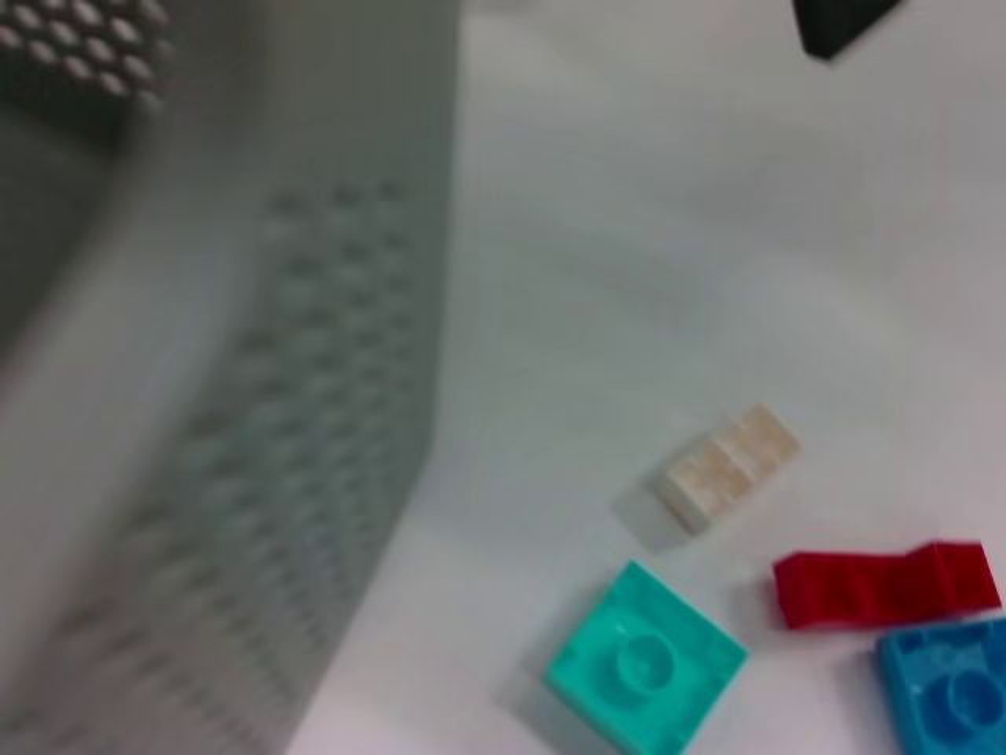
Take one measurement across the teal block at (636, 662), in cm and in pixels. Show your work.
True span ≈ 3.1 cm
Edges: (583, 621), (705, 715)
Apparent span = √((705 − 583)² + (715 − 621)²) = 154 px
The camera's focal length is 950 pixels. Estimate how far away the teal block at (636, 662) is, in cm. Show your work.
Distance from the camera = focal length × true span / apparent span = 950 × 3.1 / 154 = 19.1 cm
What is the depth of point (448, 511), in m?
0.227
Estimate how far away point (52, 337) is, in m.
0.067
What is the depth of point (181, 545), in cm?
9.5
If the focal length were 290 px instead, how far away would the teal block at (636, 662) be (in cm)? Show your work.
Distance from the camera = focal length × true span / apparent span = 290 × 3.1 / 154 = 5.8 cm
